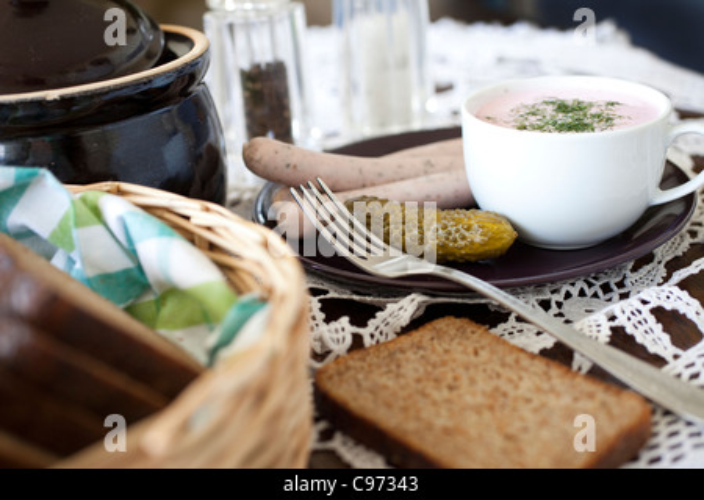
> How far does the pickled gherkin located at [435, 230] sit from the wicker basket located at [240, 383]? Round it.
Around 18 cm.
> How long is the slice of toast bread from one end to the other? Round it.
Estimated 12 cm.
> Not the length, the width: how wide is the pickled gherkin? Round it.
My estimate is 2 cm.
